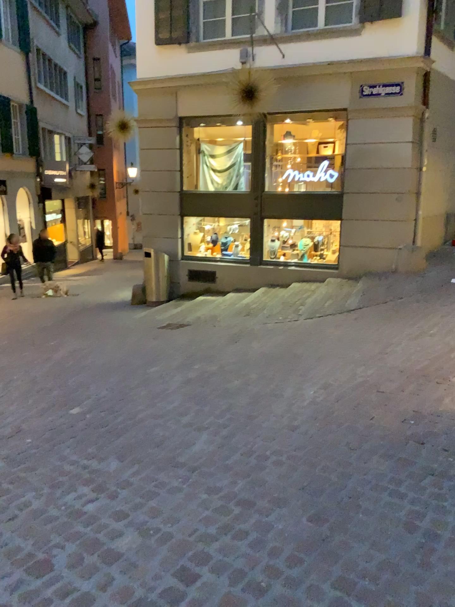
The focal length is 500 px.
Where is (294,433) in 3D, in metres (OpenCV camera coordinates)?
(0.42, 0.86, 3.15)

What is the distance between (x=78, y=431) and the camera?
336cm

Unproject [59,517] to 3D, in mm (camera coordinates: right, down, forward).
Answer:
(-783, 1030, 2352)

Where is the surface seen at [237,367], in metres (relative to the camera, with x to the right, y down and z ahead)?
(0.10, 0.65, 4.66)

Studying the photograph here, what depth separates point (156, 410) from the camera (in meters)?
3.68

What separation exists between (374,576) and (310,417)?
1.50m

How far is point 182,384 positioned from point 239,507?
1.94m

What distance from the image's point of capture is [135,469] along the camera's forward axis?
110 inches

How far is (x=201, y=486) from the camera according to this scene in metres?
2.59

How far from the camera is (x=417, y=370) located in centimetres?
425

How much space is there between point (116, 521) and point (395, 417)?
6.37 feet

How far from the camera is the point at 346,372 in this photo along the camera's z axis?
169 inches

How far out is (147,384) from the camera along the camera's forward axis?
4316mm

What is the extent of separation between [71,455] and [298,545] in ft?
5.02

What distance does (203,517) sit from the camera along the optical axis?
231 cm

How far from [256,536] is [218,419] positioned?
1305mm

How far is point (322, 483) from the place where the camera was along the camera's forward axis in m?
2.57
